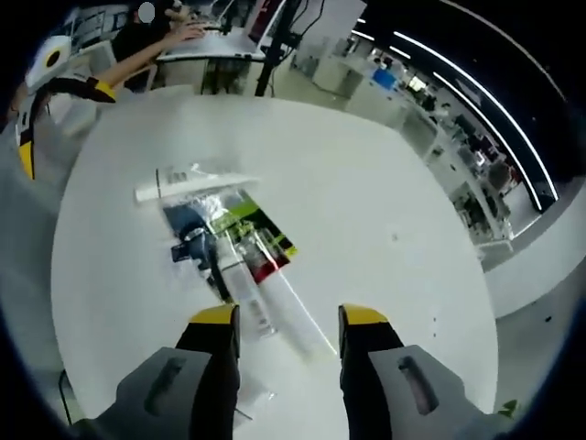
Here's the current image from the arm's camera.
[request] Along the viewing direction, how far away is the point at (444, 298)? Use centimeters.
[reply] 32.2 centimeters
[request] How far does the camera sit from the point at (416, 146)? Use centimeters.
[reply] 138.9 centimeters
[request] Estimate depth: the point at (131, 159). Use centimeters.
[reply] 23.4 centimeters
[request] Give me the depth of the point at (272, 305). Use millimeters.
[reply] 210 millimeters
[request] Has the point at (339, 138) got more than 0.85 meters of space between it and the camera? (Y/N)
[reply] N
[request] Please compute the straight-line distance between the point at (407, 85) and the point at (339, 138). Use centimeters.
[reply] 478.9 centimeters
